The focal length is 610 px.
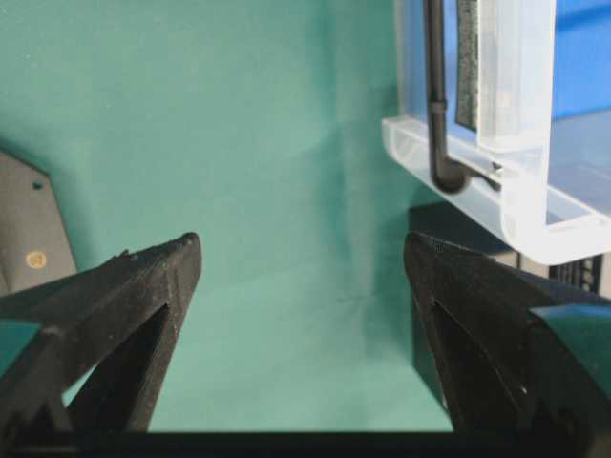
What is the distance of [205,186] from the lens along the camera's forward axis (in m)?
0.389

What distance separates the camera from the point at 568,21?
0.389 meters

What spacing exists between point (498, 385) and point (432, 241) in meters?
0.037

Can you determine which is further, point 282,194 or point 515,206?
point 282,194

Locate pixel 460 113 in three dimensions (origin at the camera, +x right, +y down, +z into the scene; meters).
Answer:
(0.086, -0.059, 0.318)

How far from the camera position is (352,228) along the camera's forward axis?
1.407ft

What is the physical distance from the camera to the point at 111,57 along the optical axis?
0.347m

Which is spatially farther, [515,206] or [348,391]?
[348,391]

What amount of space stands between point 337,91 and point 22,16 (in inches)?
7.39

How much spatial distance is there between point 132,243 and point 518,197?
0.785 ft

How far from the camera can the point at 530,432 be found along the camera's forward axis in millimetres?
90

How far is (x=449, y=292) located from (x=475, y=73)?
0.628ft

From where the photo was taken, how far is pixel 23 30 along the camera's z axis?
0.331 m

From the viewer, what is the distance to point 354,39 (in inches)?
14.99

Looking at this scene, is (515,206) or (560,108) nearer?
(515,206)

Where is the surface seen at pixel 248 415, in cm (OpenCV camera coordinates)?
(-3.6, 14.6, 46.4)

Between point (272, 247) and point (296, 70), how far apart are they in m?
0.120

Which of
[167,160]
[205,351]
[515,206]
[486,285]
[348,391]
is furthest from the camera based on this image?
[348,391]

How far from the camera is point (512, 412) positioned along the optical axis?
0.401 ft

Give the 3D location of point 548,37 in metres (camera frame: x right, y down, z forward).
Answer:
(0.098, -0.073, 0.236)

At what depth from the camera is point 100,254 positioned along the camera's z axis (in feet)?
1.268

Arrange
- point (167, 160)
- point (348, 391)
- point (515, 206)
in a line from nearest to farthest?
point (515, 206) < point (167, 160) < point (348, 391)

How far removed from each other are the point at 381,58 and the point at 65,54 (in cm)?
19.1
